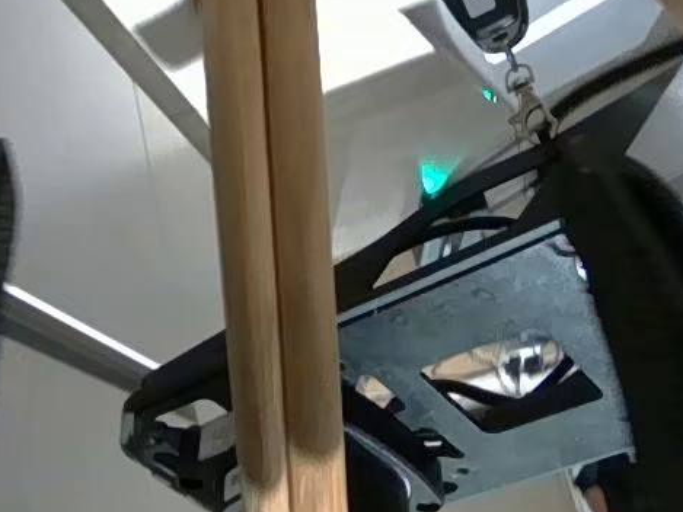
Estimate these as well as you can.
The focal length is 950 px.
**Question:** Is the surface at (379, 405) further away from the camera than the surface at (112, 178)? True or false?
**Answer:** False

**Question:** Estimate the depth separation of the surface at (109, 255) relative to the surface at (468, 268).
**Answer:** 14.6 inches

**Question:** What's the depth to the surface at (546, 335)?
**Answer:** 14.0 inches

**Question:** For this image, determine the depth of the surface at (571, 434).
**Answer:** 15.1 inches

